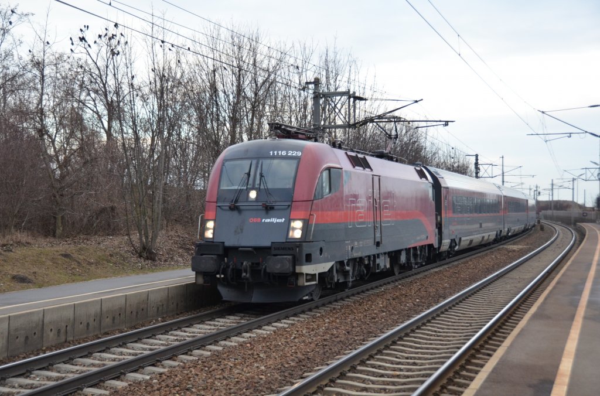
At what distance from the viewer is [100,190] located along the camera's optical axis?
22969 millimetres

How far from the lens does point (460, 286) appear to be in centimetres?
1608

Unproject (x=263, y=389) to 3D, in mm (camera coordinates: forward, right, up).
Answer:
(6754, -426, -2233)

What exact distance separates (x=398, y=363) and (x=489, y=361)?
1327 millimetres

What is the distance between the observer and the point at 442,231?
22.0m

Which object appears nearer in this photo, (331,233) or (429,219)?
(331,233)

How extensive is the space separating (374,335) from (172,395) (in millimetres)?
4202

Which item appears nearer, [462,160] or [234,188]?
[234,188]

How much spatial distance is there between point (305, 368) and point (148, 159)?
14.7 meters

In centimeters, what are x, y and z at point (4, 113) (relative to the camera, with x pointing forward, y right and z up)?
(2077, -1058, 303)

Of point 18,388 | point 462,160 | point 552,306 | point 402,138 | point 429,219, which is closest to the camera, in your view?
point 18,388

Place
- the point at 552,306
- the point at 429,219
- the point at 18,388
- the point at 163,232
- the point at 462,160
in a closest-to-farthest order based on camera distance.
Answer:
the point at 18,388
the point at 552,306
the point at 429,219
the point at 163,232
the point at 462,160

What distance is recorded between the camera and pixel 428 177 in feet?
68.0

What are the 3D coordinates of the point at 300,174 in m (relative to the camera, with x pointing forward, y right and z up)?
(11.64, 0.02, 0.46)

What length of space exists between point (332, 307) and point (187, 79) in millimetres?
15780

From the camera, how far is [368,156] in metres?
15.0

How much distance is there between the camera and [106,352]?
8461 millimetres

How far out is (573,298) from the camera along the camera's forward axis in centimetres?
1277

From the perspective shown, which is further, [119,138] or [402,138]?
[402,138]

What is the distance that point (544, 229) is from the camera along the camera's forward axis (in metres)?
54.9

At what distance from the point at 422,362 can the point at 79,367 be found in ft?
15.0

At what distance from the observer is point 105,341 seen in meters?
8.66

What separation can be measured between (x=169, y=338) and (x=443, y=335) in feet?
15.0
